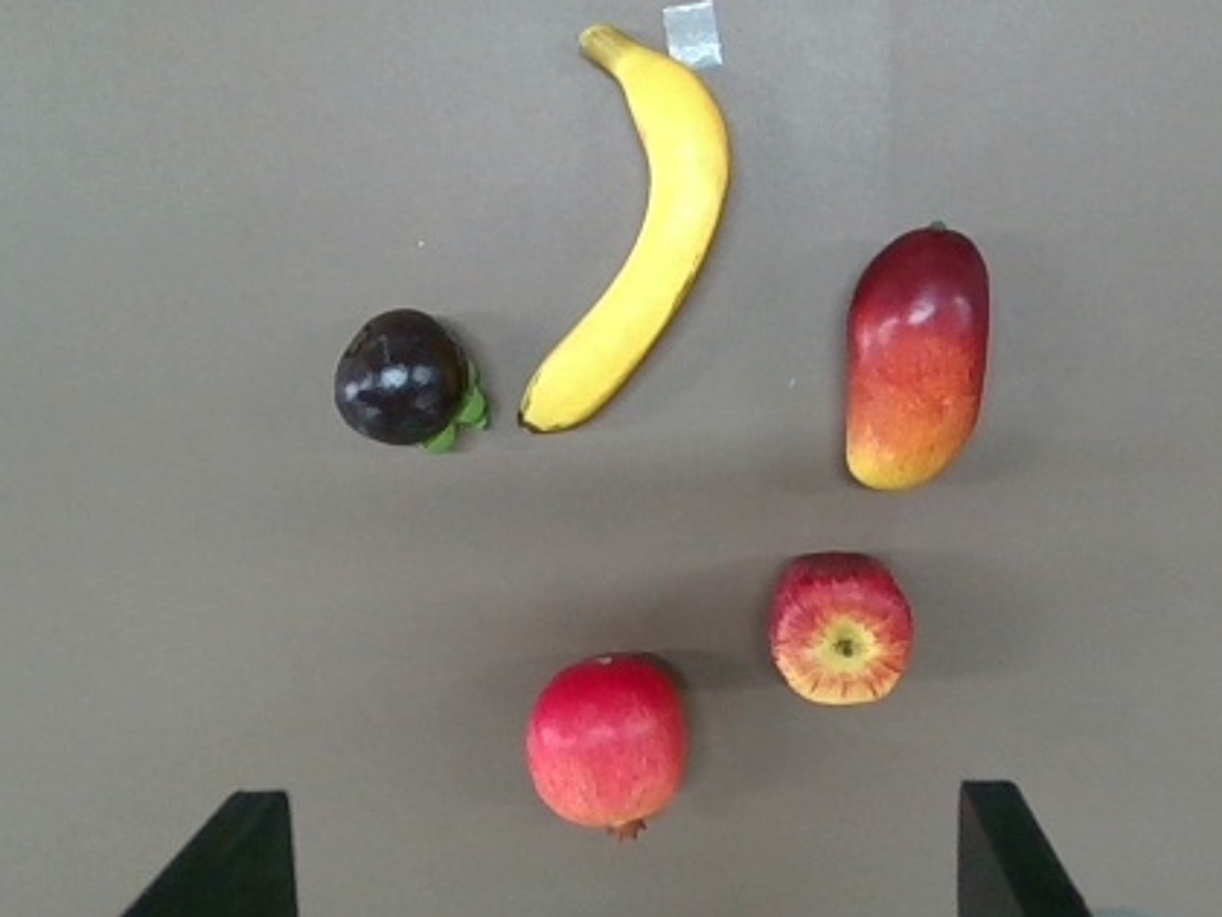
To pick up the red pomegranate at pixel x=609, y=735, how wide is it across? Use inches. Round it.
My estimate is 3 inches.
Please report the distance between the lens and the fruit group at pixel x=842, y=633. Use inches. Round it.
I'd estimate 20 inches.
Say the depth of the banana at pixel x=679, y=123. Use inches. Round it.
20 inches or so.
